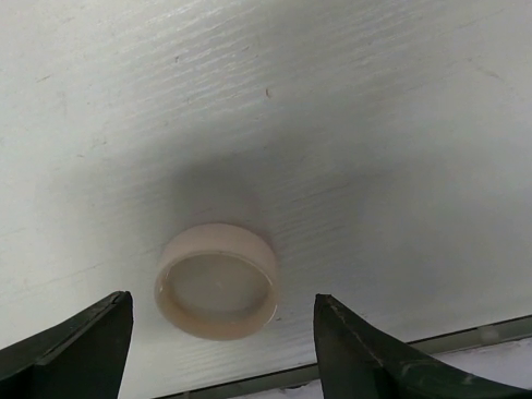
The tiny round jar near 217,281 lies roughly 34 mm from the fingertips.
